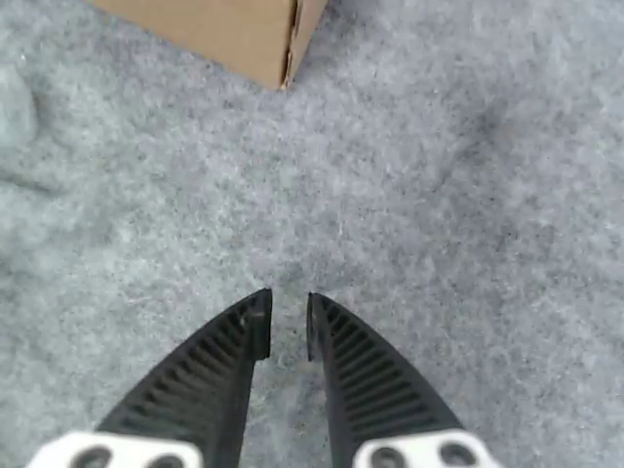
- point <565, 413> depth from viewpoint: 151 millimetres
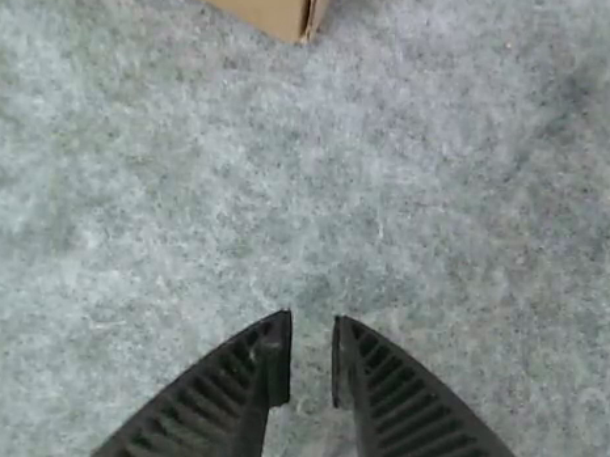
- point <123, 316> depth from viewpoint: 159 millimetres
